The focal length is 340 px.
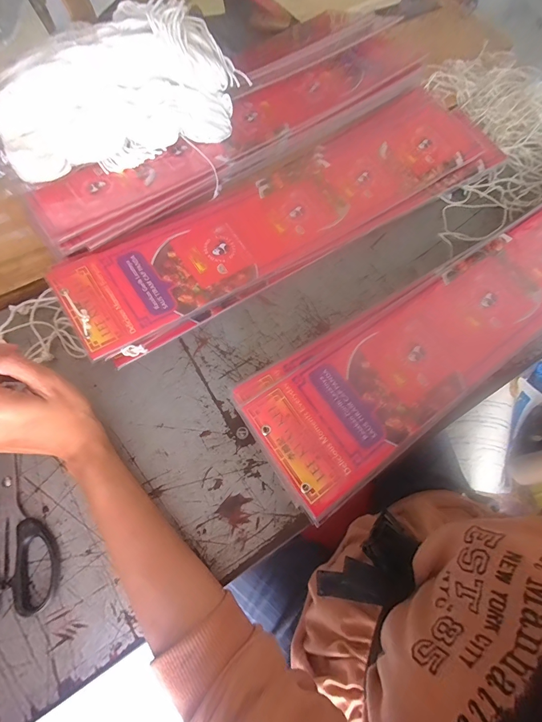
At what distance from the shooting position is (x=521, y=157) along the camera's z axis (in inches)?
18.73

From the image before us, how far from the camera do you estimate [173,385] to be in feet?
1.119

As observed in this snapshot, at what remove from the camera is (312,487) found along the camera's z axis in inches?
10.71

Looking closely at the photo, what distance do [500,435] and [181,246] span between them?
90.1 cm

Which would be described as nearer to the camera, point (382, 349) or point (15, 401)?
point (15, 401)

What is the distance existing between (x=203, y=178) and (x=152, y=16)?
14.5 cm

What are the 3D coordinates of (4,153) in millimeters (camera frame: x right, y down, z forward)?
(-259, -202, 328)

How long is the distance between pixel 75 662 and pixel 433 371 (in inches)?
15.13

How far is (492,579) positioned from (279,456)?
0.161m

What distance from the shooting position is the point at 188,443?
0.321 m

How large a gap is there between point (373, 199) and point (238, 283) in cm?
21.4

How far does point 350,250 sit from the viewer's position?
1.351ft

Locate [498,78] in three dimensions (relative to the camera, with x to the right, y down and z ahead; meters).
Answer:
(0.341, -0.423, 0.506)

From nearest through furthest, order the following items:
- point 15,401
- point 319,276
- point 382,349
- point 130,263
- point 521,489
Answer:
point 15,401 → point 382,349 → point 130,263 → point 319,276 → point 521,489

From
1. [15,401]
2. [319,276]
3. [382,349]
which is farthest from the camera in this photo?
[319,276]

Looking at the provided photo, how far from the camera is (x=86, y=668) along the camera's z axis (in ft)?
0.848

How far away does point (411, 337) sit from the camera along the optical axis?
0.330 metres

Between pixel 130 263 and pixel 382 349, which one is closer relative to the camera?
pixel 382 349

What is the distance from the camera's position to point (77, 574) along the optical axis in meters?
0.279

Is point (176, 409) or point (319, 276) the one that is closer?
point (176, 409)

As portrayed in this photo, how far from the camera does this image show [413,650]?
0.722 ft

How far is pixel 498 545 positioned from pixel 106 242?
0.437 m

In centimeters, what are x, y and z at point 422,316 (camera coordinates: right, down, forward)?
(15.1, -4.5, 33.7)
